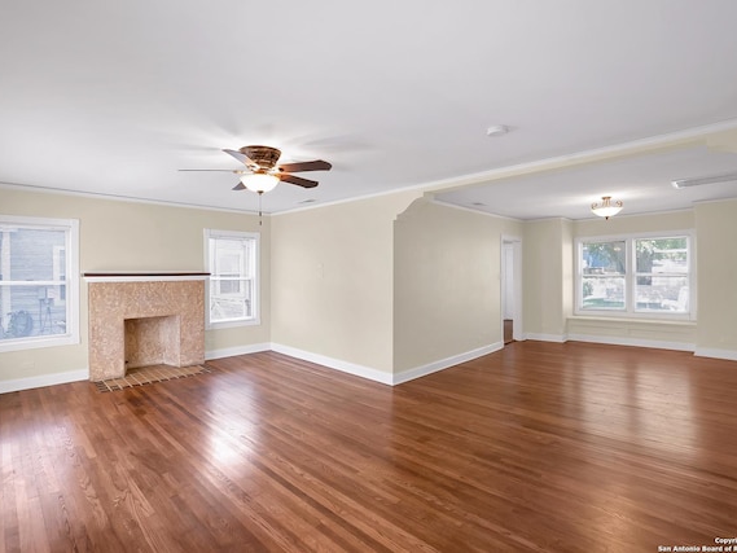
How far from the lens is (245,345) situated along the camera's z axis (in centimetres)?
689

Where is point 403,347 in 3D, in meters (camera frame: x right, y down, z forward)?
(0.46, 0.96, 5.31)

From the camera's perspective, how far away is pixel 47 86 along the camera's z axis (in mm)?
2193

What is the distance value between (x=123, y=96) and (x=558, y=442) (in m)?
4.20

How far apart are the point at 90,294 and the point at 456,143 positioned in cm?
502

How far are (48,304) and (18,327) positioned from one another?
1.31 feet

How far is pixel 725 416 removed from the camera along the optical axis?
4.09 meters

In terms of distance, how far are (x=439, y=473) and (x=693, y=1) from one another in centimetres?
297

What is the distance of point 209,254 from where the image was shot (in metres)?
6.46

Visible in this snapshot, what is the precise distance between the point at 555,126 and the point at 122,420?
4680mm

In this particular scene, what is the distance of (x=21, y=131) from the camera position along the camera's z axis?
9.52 feet

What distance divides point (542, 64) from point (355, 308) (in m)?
4.09

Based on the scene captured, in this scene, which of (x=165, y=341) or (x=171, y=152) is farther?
(x=165, y=341)

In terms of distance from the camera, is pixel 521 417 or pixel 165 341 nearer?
pixel 521 417

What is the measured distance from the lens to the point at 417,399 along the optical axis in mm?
4605

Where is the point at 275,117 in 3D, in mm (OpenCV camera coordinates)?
(-644, -1094, 2680)

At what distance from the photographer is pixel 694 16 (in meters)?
1.68

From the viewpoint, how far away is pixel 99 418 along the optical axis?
12.8 ft

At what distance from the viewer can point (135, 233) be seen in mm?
5643

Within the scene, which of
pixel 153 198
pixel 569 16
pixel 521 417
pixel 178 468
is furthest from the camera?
pixel 153 198

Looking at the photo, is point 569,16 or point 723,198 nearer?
point 569,16

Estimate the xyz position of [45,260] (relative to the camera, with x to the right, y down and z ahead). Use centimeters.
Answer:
(-422, -20, 500)

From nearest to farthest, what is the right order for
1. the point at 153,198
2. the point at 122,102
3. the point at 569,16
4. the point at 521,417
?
1. the point at 569,16
2. the point at 122,102
3. the point at 521,417
4. the point at 153,198
